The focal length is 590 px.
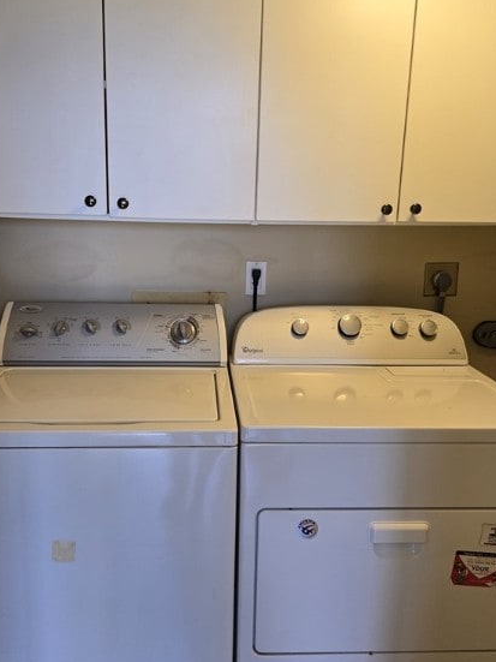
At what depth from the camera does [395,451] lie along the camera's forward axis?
54.5 inches

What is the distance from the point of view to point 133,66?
154 cm

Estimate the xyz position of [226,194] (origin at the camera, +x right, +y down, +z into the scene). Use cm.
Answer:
(-6, -38, 165)

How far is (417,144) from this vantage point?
166 cm

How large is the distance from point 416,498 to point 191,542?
21.3 inches

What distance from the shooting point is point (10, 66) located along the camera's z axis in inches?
59.4

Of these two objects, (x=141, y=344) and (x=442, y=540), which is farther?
(x=141, y=344)

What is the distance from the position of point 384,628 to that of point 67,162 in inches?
56.7

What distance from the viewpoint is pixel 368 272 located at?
2.03 metres

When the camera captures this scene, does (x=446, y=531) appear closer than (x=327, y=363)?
Yes

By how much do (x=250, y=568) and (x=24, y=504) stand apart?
0.55 metres

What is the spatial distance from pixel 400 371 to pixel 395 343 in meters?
0.10

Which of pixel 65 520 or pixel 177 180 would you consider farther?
pixel 177 180

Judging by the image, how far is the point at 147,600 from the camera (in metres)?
1.40

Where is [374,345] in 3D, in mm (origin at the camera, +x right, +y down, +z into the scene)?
(392, 46, 1866)

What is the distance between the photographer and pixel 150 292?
1.96 meters

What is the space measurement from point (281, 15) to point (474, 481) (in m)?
1.26

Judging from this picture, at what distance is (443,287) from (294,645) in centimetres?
124

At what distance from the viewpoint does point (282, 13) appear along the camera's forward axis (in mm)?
1550

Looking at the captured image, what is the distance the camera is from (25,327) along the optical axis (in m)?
1.78

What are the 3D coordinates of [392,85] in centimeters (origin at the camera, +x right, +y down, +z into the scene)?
(39, -66, 162)
